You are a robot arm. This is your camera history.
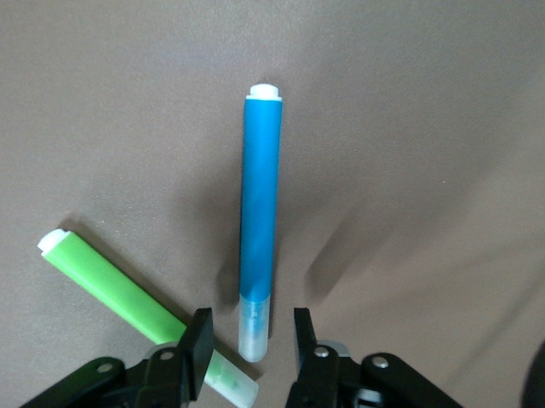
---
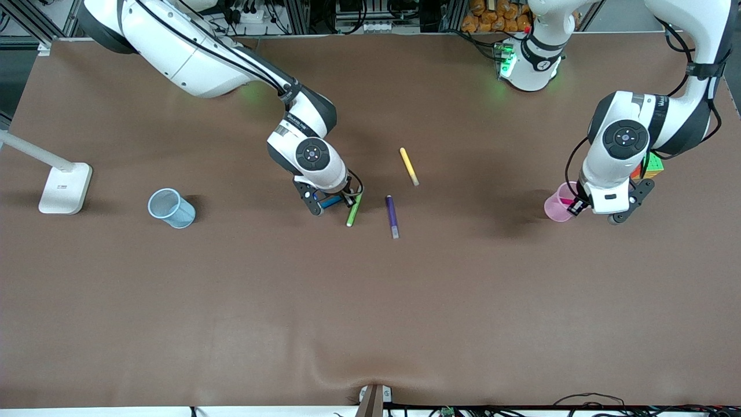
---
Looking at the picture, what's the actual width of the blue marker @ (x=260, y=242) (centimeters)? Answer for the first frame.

approximately 1.6 cm

